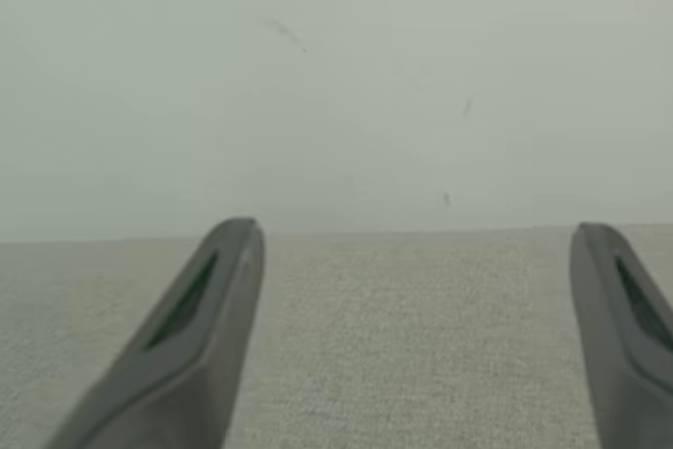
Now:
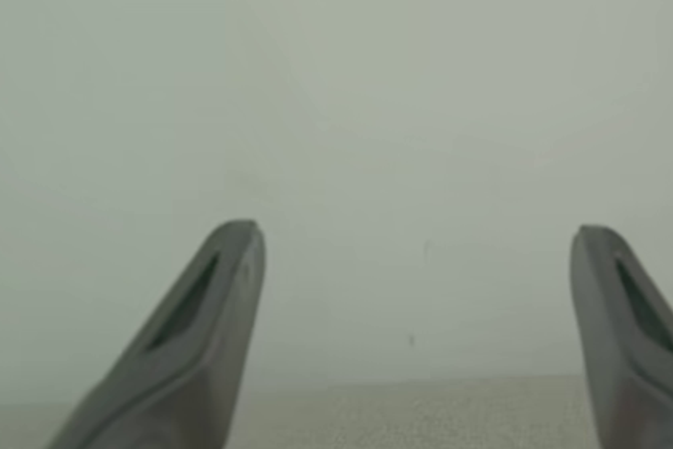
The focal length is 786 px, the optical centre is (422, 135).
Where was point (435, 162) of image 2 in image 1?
[476, 19]
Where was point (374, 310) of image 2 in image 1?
[409, 171]
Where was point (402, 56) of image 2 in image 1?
out of view
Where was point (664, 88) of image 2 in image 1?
out of view
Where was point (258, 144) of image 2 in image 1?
out of view
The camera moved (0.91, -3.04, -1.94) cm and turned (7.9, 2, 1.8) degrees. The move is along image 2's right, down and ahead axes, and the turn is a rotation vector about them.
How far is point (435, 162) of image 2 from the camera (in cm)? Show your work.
In image 1: (476, 19)
Lens distortion: small
Without the rotation = (476, 19) rotated by (-7.9, -2, -1.8) degrees = (446, 127)
Parallax in y = 127 - 162 = -35 px
Pixels from centre = 127 - 135 = -8 px
Depth = (focal length · move down - pixels from centre · move ahead) / parallax = (786 · (-3.04) - (-8) · (-1.94)) / (-35) = (-2389.44 - 15.52) / (-35) = -2404.96 / (-35) = 68.7 cm
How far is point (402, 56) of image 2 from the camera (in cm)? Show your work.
In image 1: out of view, so can't triangulate
Estimated depth ≈ 66.9 cm
